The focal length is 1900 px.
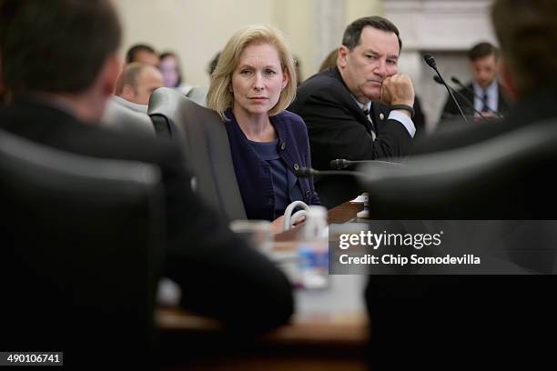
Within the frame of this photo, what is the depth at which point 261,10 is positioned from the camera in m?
16.5

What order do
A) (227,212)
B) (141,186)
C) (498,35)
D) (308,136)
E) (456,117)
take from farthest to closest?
(456,117) → (308,136) → (227,212) → (498,35) → (141,186)

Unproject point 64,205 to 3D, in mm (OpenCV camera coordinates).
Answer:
(-310, 30, 2747)

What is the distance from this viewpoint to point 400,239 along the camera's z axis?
10.0 feet

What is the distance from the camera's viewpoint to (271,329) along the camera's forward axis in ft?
10.4

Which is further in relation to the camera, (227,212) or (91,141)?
(227,212)

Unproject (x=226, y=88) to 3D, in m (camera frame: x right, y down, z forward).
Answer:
(-0.20, -0.37, 7.16)

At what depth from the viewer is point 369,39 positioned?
9128 mm

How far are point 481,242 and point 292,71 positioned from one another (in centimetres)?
446

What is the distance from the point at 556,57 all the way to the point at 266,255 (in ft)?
2.03

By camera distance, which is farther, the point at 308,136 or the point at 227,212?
the point at 308,136

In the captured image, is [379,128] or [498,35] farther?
[379,128]

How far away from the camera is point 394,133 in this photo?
852 centimetres

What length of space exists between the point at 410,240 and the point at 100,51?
585 mm

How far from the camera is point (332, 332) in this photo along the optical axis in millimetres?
3077

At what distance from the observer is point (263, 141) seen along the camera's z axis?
7210mm

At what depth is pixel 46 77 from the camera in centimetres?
305

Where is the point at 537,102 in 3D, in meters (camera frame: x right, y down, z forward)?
(0.42, -0.13, 3.05)

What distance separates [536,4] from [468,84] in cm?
1171

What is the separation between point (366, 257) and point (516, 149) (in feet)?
2.82

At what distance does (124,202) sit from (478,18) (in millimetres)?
13587

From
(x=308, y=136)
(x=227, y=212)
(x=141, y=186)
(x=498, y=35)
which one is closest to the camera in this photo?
(x=141, y=186)

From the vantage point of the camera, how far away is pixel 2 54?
3.17 metres
